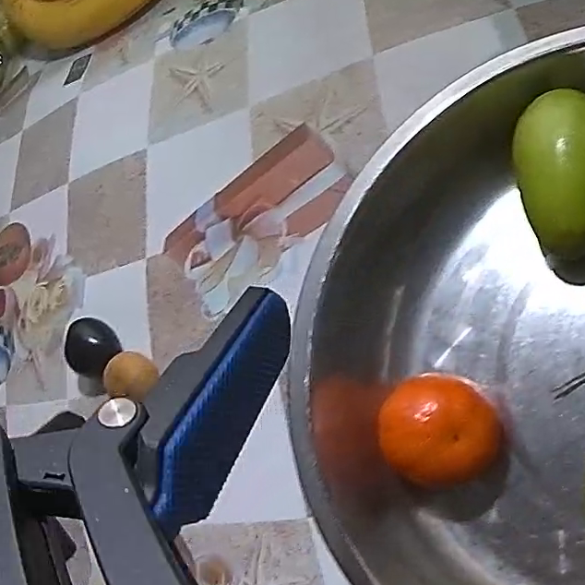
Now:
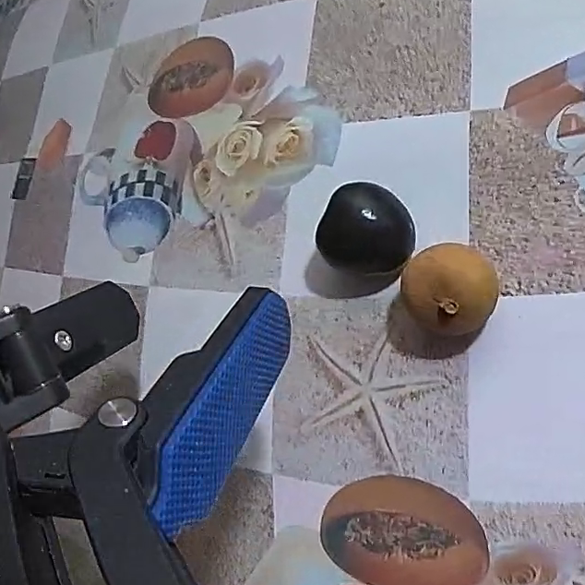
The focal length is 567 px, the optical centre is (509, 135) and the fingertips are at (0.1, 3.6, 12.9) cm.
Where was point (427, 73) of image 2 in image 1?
[125, 234]
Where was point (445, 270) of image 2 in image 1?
[119, 369]
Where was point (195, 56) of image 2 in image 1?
[10, 239]
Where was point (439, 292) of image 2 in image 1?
[116, 384]
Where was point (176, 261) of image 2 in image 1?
[17, 386]
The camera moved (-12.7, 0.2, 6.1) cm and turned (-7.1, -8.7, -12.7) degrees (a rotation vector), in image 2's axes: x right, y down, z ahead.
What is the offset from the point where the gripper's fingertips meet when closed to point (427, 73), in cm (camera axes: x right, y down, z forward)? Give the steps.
In image 1: (125, 234)
Lens distortion: too large to triangulate
Depth by eye ≈ 19.8 cm
Right of the camera = (x − centre x) × depth ÷ focal length = (427 − 509) × 19.8 ÷ 567 = -2.9 cm
Down from the camera = (y − centre y) × depth ÷ focal length = (73 − 135) × 19.8 ÷ 567 = -2.2 cm
Offset = (right, down, depth) − fingertips = (-2.9, -2.2, 19.8) − (0.1, 3.6, 12.9) = (-3.0, -5.8, 6.9) cm
Between the fingers? no
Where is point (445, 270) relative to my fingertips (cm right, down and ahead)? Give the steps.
In image 1: (119, 369)
Lens distortion: too large to triangulate
Depth by eye ≈ 14.4 cm
Right of the camera = (x − centre x) × depth ÷ focal length = (445 − 509) × 14.4 ÷ 567 = -1.6 cm
Down from the camera = (y − centre y) × depth ÷ focal length = (270 − 135) × 14.4 ÷ 567 = 3.4 cm
Offset = (right, down, depth) − fingertips = (-1.6, 3.4, 14.4) − (0.1, 3.6, 12.9) = (-1.7, -0.2, 1.5) cm
Between the fingers? maybe
